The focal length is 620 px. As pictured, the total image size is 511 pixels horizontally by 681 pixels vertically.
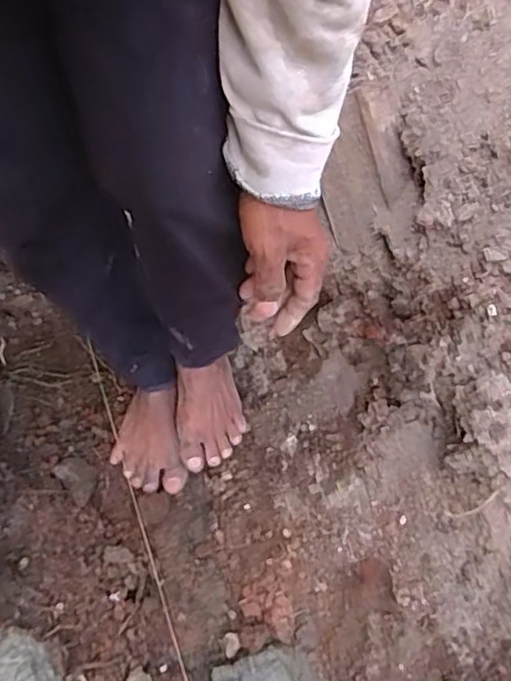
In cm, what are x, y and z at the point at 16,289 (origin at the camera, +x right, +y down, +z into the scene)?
(-37.6, -8.4, 101.6)

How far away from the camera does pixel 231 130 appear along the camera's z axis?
447 millimetres

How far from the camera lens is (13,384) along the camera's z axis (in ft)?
2.92

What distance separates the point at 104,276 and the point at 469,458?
1.434 ft

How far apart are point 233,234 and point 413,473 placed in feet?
1.22

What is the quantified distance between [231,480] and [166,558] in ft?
0.41

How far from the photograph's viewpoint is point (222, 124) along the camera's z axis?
448 mm

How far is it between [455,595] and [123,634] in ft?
1.24

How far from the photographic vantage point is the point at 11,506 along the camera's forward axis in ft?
2.59

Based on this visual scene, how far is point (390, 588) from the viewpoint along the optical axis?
27.33 inches

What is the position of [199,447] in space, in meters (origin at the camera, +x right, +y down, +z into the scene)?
(-0.070, 0.141, 0.836)

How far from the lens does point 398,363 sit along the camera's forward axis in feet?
2.25

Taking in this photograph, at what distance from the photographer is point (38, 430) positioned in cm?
86.8

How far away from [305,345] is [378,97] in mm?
326

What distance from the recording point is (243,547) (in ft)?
2.66

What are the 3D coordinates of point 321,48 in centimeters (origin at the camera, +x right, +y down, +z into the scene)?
(4.4, -19.1, 38.9)

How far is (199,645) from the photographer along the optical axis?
750 mm

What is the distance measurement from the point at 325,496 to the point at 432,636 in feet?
0.63
